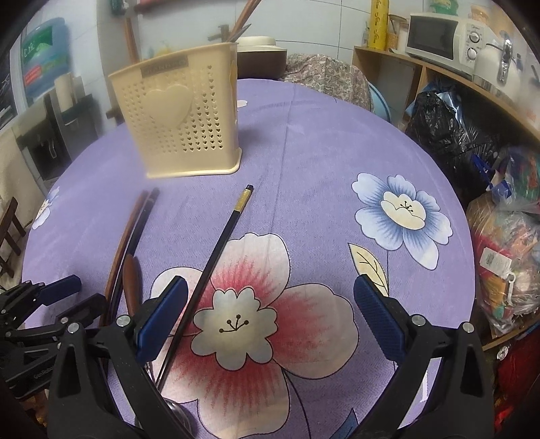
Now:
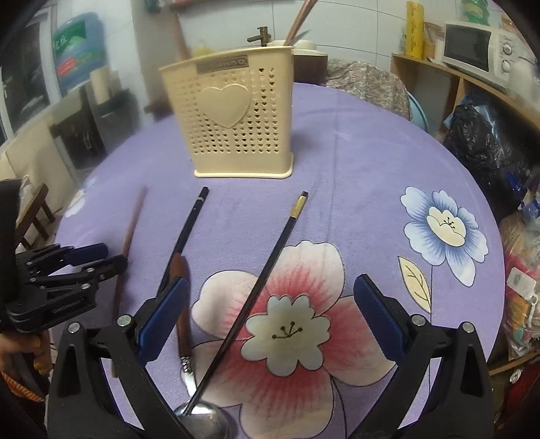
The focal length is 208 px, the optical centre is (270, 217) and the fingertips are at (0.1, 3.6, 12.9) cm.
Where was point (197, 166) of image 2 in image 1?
[149, 168]
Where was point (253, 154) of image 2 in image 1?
[199, 152]
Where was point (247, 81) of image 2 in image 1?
[188, 81]
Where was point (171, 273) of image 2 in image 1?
[124, 274]
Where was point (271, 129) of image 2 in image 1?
[213, 125]
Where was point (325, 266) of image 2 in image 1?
[270, 257]
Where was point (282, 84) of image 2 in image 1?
[221, 81]
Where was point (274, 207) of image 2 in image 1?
[220, 202]
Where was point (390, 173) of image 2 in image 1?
[342, 161]
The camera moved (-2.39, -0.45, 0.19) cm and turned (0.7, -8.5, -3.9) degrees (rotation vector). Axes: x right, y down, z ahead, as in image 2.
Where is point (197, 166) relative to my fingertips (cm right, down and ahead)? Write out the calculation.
In image 1: (149, 168)
Lens distortion: too large to triangulate
Depth ≈ 25.7 cm
Right of the camera ≈ -9.6 cm
Down from the camera ≈ -6.8 cm
From the fingertips = (right, down, depth) - fingertips = (-9.6, -6.8, 25.7) - (0.1, 3.6, 12.9) = (-9.7, -10.4, 12.8) cm
Between the fingers? no
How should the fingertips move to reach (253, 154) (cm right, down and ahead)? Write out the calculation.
In image 1: (199, 152)
Lens distortion: too large to triangulate
Depth ≈ 23.1 cm
Right of the camera ≈ -1.9 cm
Down from the camera ≈ -7.3 cm
From the fingertips = (right, down, depth) - fingertips = (-1.9, -7.3, 23.1) - (0.1, 3.6, 12.9) = (-2.0, -10.9, 10.2) cm
Between the fingers? no
